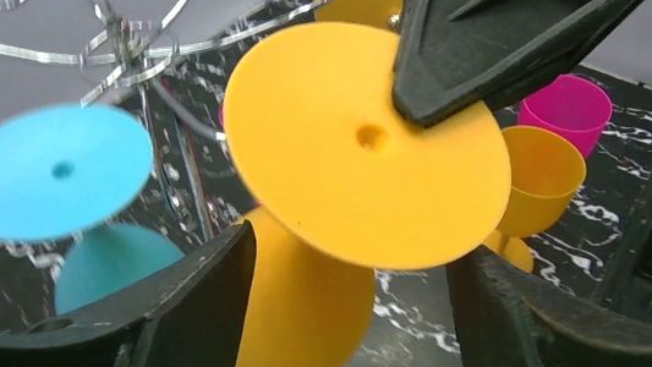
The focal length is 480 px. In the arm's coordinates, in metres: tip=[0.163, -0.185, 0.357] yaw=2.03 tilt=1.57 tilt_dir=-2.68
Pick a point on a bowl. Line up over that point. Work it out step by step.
Bowl: pixel (294, 318)
Spot straight below the gripper: (347, 235)
Gap right in the picture ≈ -0.018 m
Gap up in the picture ≈ -0.013 m
Picture right, in the arm's axes = (cos(yaw), sin(yaw)) = (cos(2.03), sin(2.03)) = (-0.443, 0.896)
Picture up, in the arm's axes = (-sin(yaw), cos(yaw)) = (-0.896, -0.443)
Move = gap right · picture right + gap up · picture up = -0.018 · (-0.443, 0.896) + (-0.013) · (-0.896, -0.443) = (0.020, -0.010) m
Goal = tip + move = (0.163, -0.185) + (0.020, -0.010) = (0.183, -0.195) m
Length of the move = √(0.020² + (-0.010)²) = 0.022 m
Lined up already (within 0.02 m)? 0.022 ≥ 0.02, so no
